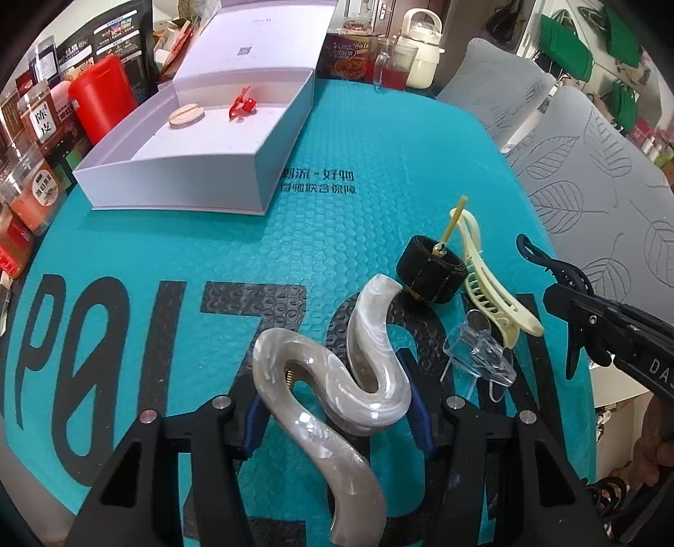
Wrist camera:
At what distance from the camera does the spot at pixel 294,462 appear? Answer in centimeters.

12 cm

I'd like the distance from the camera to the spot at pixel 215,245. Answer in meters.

0.18 m

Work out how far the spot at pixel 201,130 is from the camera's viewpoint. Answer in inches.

10 in

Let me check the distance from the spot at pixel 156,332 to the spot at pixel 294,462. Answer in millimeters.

120 mm

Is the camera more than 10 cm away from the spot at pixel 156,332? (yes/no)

yes

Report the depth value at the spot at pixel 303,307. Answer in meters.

0.16 m

